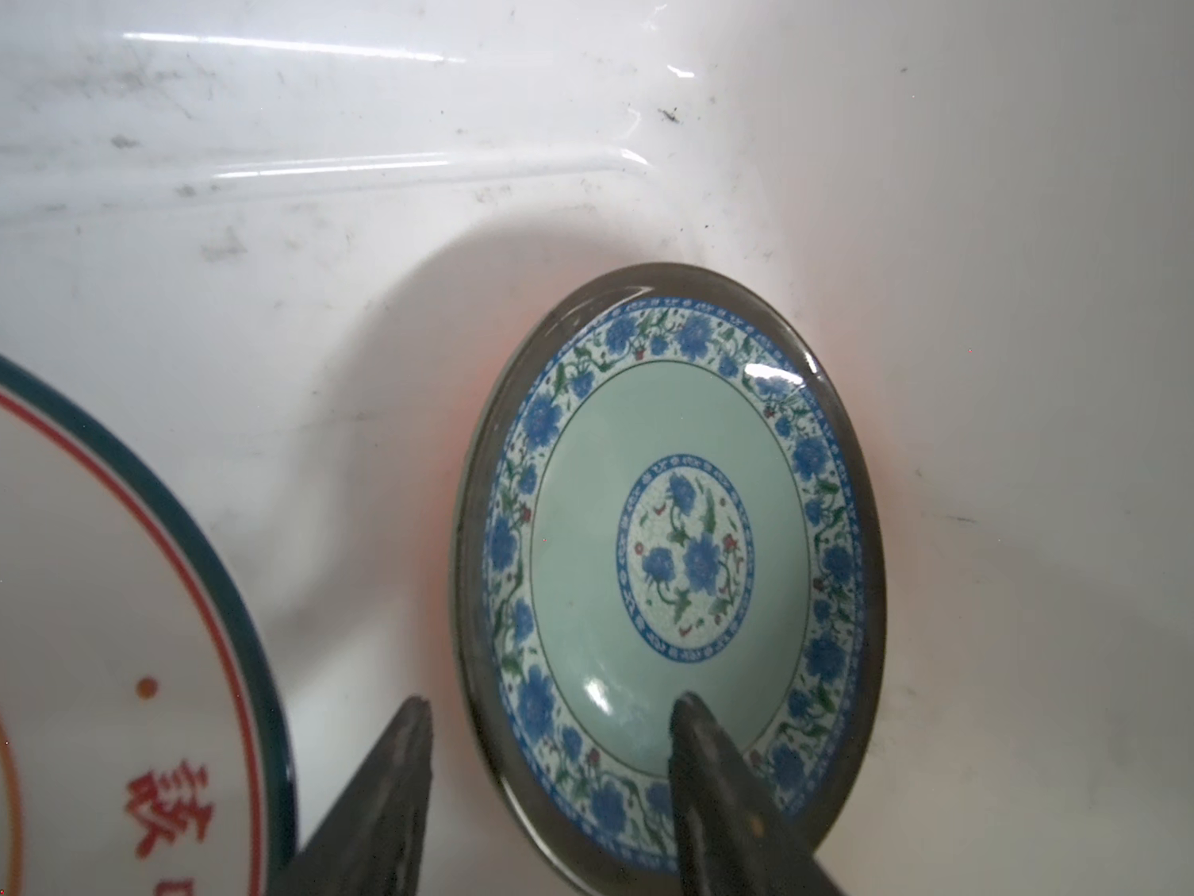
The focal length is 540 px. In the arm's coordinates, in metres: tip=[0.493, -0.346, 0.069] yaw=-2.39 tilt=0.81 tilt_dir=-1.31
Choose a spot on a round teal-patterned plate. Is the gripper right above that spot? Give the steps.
Round teal-patterned plate: pixel (666, 549)
Spot straight below the gripper: (501, 696)
Error right in the picture ~ 0.055 m
Error up in the picture ~ 0.028 m
Picture right, in the arm's axes = (cos(yaw), sin(yaw)) = (cos(-2.39), sin(-2.39)) = (-0.731, -0.683)
Picture up, in the arm's axes = (-sin(yaw), cos(yaw)) = (0.683, -0.731)
Move = error right * picture right + error up * picture up = 0.055 * (-0.731, -0.683) + 0.028 * (0.683, -0.731) = (-0.021, -0.058) m
Target = tip + move = (0.493, -0.346) + (-0.021, -0.058) = (0.472, -0.404) m
Distance to move = sqrt((-0.021)**2 + (-0.058)**2) = 0.062 m
Lined up (within 0.02 m)? 0.062 >= 0.02, so no
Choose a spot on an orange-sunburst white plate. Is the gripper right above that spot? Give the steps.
Orange-sunburst white plate: pixel (42, 740)
Spot straight below the gripper: (501, 696)
Error right in the picture ~ -0.076 m
Error up in the picture ~ 0.001 m
Picture right, in the arm's axes = (cos(yaw), sin(yaw)) = (cos(-2.39), sin(-2.39)) = (-0.731, -0.683)
Picture up, in the arm's axes = (-sin(yaw), cos(yaw)) = (0.683, -0.731)
Move = error right * picture right + error up * picture up = -0.076 * (-0.731, -0.683) + 0.001 * (0.683, -0.731) = (0.056, 0.051) m
Target = tip + move = (0.493, -0.346) + (0.056, 0.051) = (0.549, -0.295) m
Distance to move = sqrt(0.056**2 + 0.051**2) = 0.076 m
Lined up (within 0.02 m)? 0.076 >= 0.02, so no
